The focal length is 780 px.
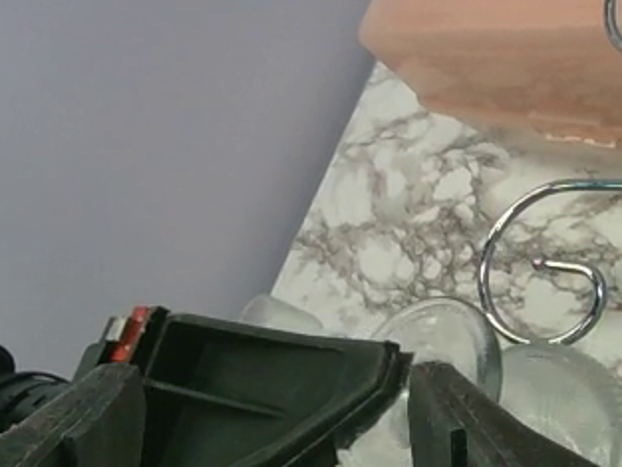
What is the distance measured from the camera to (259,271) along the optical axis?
1103mm

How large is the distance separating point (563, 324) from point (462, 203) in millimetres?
208

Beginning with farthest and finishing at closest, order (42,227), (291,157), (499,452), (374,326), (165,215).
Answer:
(291,157)
(165,215)
(42,227)
(374,326)
(499,452)

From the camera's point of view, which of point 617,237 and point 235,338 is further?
point 617,237

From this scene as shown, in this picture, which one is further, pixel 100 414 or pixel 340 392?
pixel 340 392

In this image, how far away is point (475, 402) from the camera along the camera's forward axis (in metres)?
0.113

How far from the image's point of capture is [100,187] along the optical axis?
0.982 m

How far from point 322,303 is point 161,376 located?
71.1 cm

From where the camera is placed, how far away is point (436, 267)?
811mm

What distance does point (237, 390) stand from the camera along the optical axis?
0.236 m

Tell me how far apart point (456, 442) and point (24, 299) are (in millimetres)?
931

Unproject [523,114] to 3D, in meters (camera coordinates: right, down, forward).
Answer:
(0.165, -0.092, 0.612)

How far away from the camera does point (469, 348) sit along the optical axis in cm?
19.2

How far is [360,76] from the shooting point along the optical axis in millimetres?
1150

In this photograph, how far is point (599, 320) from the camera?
2.049 feet

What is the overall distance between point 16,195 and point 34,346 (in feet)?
0.621

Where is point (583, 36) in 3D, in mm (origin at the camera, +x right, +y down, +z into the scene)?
(163, -118, 473)

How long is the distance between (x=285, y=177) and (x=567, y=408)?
3.011 feet

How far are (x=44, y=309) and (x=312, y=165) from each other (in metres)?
0.416

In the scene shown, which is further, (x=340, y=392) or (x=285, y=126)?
(x=285, y=126)

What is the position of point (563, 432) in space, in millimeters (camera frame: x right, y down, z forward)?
(65, 51, 198)

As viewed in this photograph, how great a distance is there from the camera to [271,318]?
0.819 meters

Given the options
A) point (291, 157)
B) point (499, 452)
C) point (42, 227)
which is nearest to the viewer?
point (499, 452)
